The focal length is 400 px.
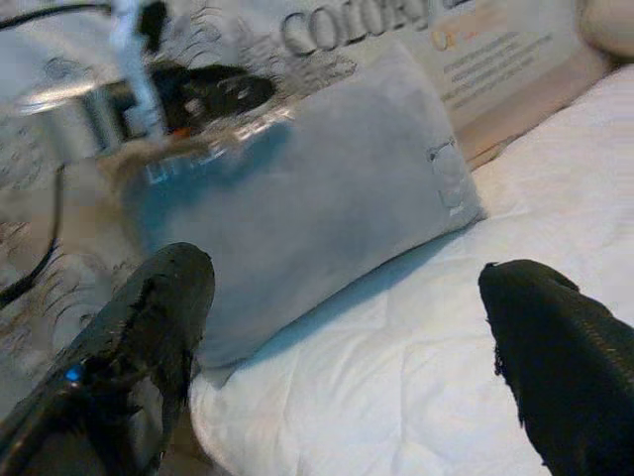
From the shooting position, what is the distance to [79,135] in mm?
302

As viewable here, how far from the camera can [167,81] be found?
12.66 inches

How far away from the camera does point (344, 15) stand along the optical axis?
0.565m

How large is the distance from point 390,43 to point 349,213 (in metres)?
0.338

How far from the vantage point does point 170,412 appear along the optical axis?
70mm

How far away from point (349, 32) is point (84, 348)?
602 mm

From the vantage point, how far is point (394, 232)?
0.445m

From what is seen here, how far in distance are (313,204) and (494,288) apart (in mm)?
317

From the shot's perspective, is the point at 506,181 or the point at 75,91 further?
the point at 506,181

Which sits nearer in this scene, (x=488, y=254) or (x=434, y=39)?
(x=488, y=254)

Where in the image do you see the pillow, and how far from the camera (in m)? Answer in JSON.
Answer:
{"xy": [326, 189], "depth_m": 0.408}

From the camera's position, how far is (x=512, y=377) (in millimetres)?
86

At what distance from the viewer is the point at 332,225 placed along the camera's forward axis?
41.2 cm

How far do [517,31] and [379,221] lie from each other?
581mm

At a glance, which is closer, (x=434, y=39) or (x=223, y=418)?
(x=223, y=418)

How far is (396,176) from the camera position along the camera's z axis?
434mm

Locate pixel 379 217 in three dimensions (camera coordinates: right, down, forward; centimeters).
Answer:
(6.8, -1.9, 43.2)

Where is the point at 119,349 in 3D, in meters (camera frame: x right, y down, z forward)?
(-0.030, 0.017, 0.060)
